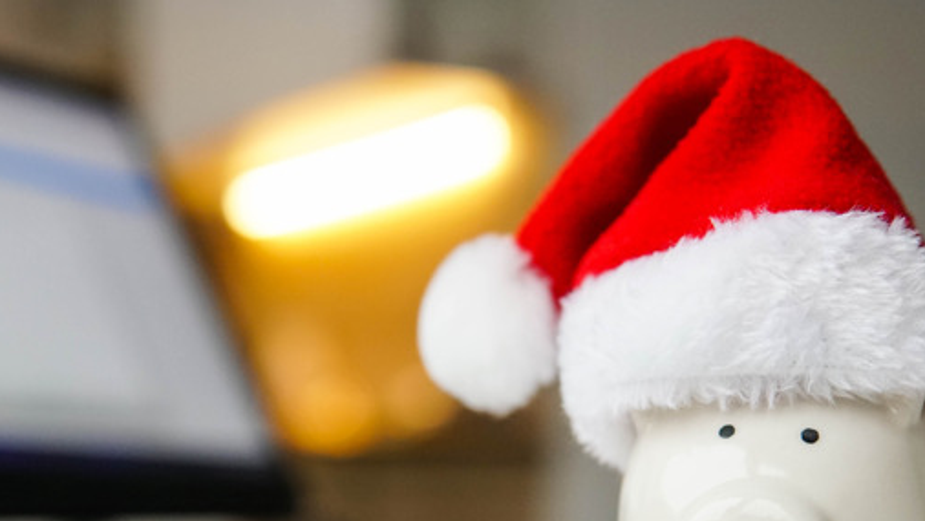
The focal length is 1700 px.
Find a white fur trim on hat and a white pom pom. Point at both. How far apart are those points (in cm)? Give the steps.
White fur trim on hat: at (785, 329), depth ≈ 34.4 cm
White pom pom: at (489, 326), depth ≈ 38.9 cm
Difference across the image ≈ 6.0 cm
Depth difference = 38.9 − 34.4 = 4.5 cm
Distance = √(difference across the image² + depth difference²) = √(6.0² + 4.5²) = 7.5 cm
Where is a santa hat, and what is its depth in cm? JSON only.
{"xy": [715, 269], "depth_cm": 35.1}
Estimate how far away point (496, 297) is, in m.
0.390
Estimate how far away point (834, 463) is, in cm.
34.7
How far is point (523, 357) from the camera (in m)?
0.391
